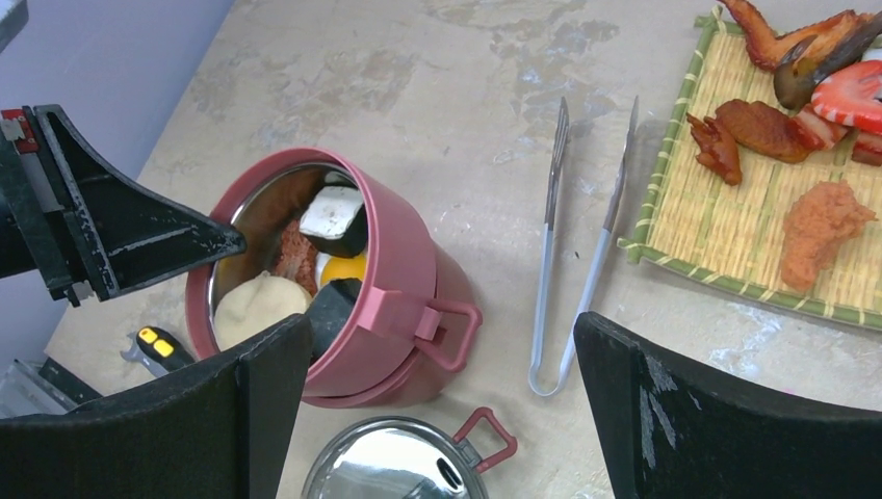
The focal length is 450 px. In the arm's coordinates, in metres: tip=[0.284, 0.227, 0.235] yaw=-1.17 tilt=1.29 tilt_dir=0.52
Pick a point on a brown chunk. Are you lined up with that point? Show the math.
Brown chunk: pixel (825, 220)
Spot straight below the gripper: (564, 411)
Gap right in the picture ≈ 0.176 m
Gap up in the picture ≈ 0.096 m
Picture right, in the arm's axes = (cos(yaw), sin(yaw)) = (cos(-1.17), sin(-1.17)) = (0.390, -0.921)
Picture up, in the arm's axes = (-sin(yaw), cos(yaw)) = (0.921, 0.390)
Move = gap right × picture right + gap up × picture up = 0.176 × (0.390, -0.921) + 0.096 × (0.921, 0.390) = (0.157, -0.125) m
Goal = tip + move = (0.284, 0.227) + (0.157, -0.125) = (0.441, 0.102) m
Length of the move = √(0.157² + (-0.125)²) = 0.201 m
Lined up (within 0.02 m)? 0.201 ≥ 0.02, so no
